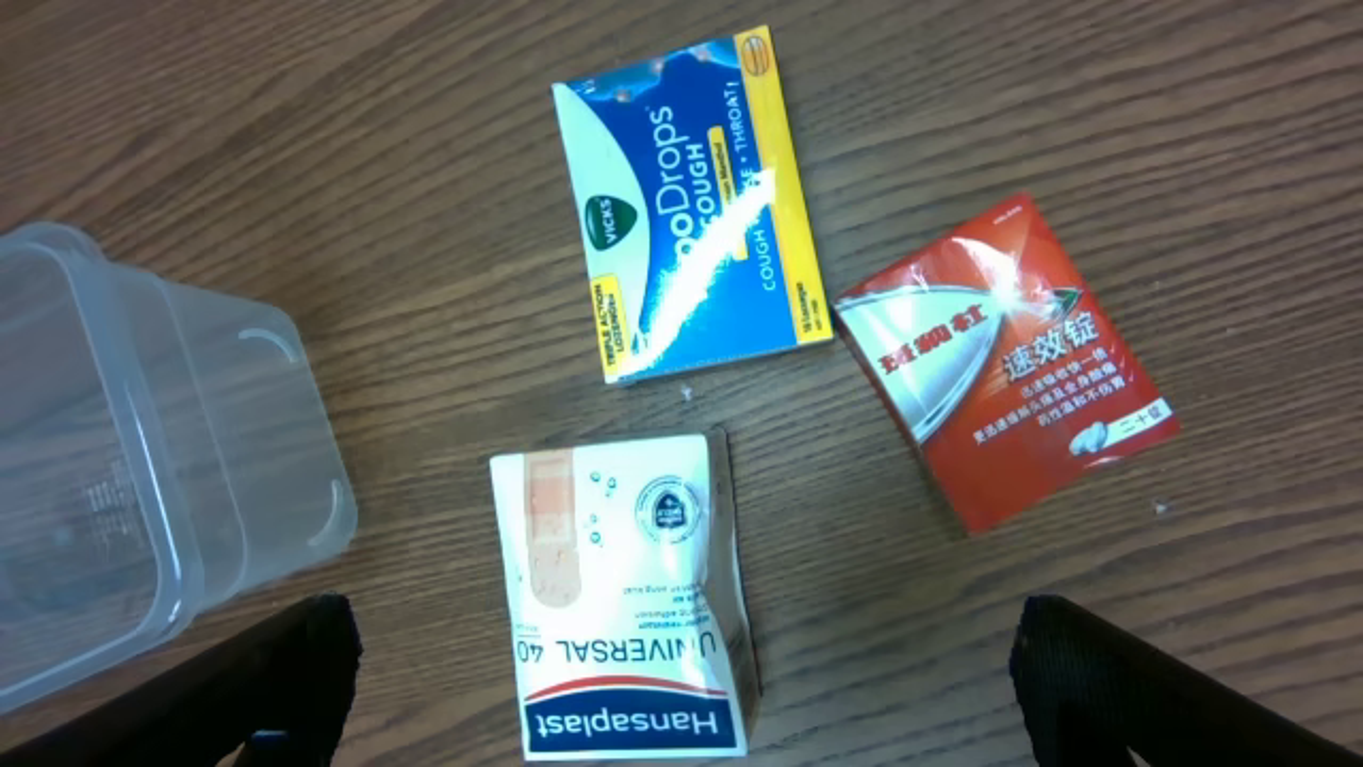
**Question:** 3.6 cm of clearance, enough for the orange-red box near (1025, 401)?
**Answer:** no

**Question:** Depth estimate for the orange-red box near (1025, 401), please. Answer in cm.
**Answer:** 21.4 cm

